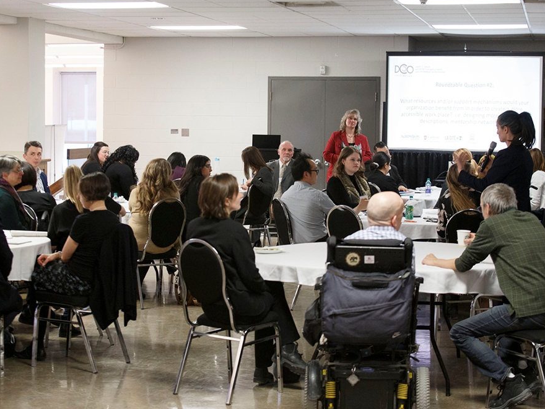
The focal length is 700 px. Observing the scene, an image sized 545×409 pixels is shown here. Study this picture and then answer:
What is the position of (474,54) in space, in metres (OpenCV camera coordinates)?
(3.11, -2.32, 10.91)

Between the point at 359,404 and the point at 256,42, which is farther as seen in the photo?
the point at 256,42

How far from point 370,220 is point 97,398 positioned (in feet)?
5.65

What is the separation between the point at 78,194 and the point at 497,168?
2811 mm

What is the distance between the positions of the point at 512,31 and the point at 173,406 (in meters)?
9.17

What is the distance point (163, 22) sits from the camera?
395 inches

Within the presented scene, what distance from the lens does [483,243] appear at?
346 centimetres

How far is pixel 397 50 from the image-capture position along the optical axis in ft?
37.4

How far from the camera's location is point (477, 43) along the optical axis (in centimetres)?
1227

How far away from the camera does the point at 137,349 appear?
459 centimetres

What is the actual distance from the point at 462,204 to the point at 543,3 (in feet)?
12.7

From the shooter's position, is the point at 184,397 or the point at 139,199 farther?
the point at 139,199

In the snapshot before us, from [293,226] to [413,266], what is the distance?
260 centimetres

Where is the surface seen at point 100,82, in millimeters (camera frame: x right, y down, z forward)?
(-4353, -3088, 17600)

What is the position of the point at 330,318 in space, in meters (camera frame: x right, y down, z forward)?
(0.24, 0.48, 2.96)

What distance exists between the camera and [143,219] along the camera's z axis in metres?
5.56

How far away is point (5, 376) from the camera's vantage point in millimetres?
4006

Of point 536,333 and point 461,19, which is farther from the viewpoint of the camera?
point 461,19

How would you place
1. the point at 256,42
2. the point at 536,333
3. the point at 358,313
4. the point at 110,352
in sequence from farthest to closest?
the point at 256,42 > the point at 110,352 > the point at 536,333 > the point at 358,313

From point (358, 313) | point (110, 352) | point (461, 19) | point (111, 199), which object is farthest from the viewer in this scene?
point (461, 19)

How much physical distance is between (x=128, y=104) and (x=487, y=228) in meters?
9.72

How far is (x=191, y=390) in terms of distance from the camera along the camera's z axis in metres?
3.85

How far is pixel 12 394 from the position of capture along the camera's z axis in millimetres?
3705
